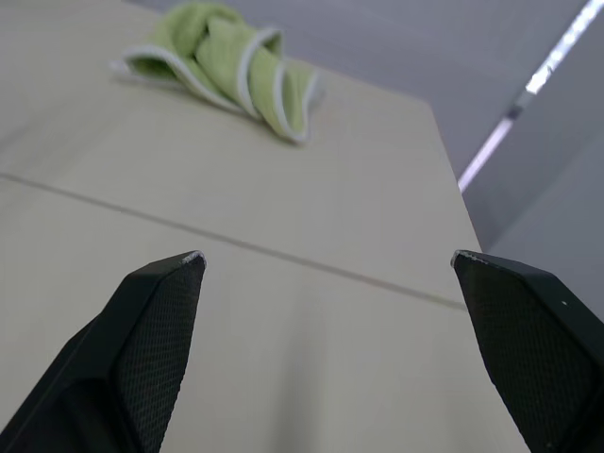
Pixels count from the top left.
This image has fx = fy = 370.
From the lens, the point at (238, 53) is about 15.1 inches away.
The point at (518, 357) is at a depth of 2.9 inches.
A string stretched from the point at (529, 399) to the point at (282, 71) would measure 14.4 inches.
Of the point at (282, 93) and the point at (273, 241), nearest the camera position is the point at (273, 241).
The range from the camera to the point at (253, 138) is 14.8 inches.
